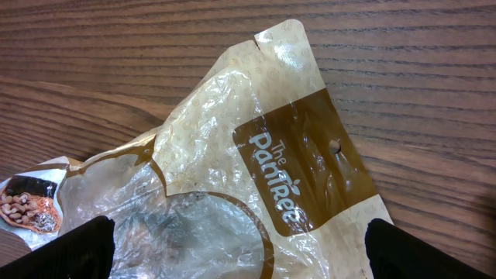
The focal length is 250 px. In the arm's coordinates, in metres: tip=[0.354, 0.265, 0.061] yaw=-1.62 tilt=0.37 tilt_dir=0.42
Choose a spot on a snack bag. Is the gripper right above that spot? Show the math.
Snack bag: pixel (236, 194)
Where the gripper would land: (261, 190)
Error right in the image ≈ -0.014 m
Error up in the image ≈ -0.004 m
Image right, in the arm's axes = (cos(yaw), sin(yaw)) = (cos(-1.62), sin(-1.62)) = (-0.049, -0.999)
Image up, in the arm's axes = (-sin(yaw), cos(yaw)) = (0.999, -0.049)
Move = error right × image right + error up × image up = -0.014 × (-0.049, -0.999) + (-0.004) × (0.999, -0.049) = (-0.003, 0.014) m
New position = tip + move = (0.354, 0.265) + (-0.003, 0.014) = (0.351, 0.279) m
Length of the move = √((-0.003)² + 0.014²) = 0.014 m
Lined up (within 0.02 m)? 0.014 < 0.02, so yes
